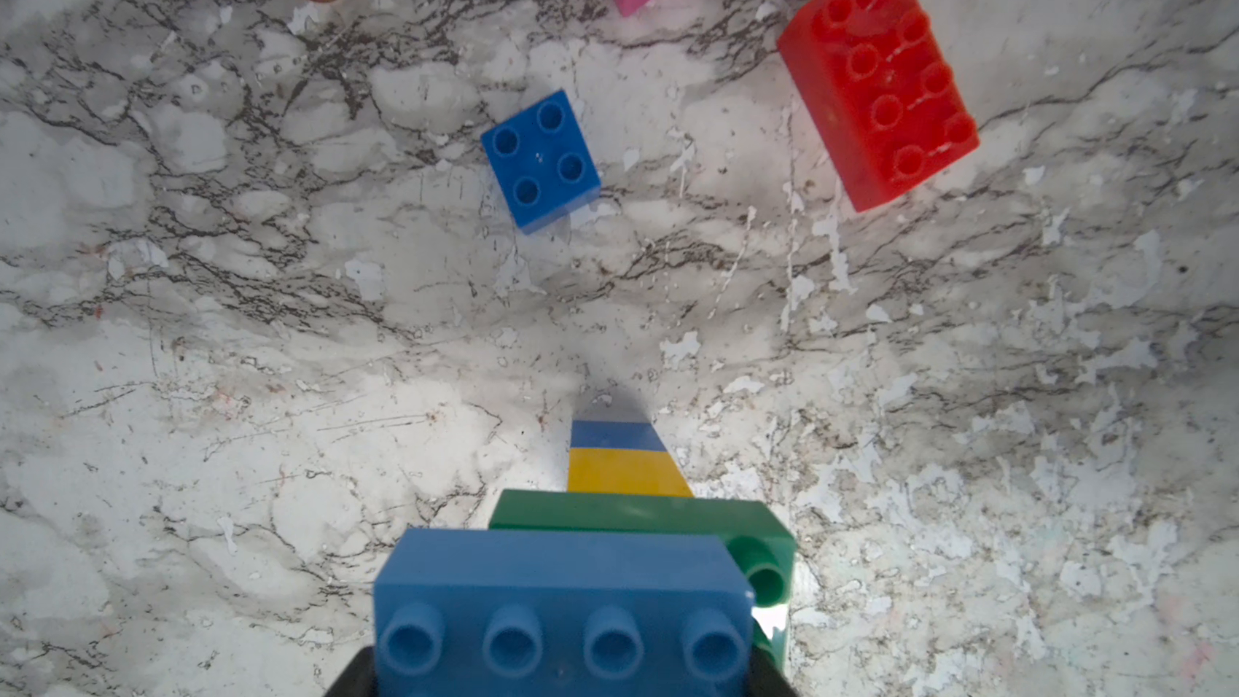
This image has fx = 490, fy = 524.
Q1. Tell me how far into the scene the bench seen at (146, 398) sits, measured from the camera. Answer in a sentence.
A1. The bench seen at (146, 398) is at a depth of 0.207 meters.

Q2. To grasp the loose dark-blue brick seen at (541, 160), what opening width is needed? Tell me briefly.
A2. The loose dark-blue brick seen at (541, 160) measures 0.031 meters across.

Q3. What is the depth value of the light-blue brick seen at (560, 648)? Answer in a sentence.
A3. The light-blue brick seen at (560, 648) appears at a camera distance of 0.080 meters.

